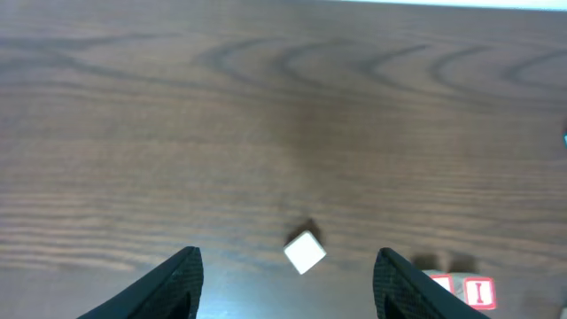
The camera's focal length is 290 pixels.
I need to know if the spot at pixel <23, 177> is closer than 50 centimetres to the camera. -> Yep.
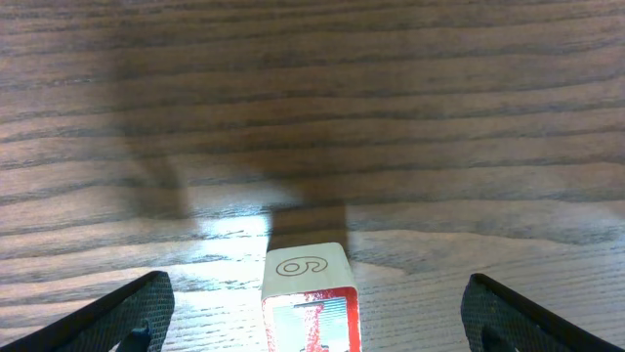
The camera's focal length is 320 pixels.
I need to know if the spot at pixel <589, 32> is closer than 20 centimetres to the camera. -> Yep.
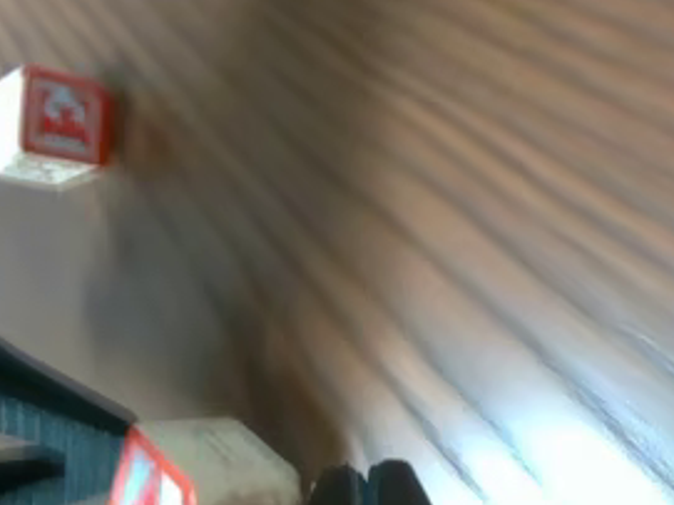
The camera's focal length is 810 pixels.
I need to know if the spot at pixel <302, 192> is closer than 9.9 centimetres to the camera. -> Nope.
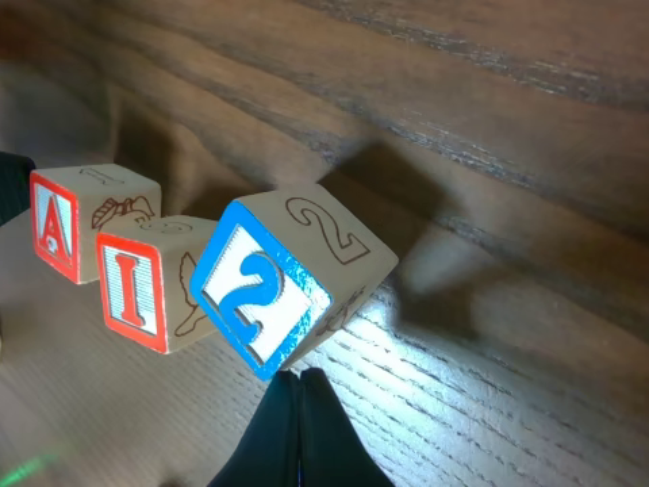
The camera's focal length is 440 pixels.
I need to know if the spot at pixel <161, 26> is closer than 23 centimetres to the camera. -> Yep.
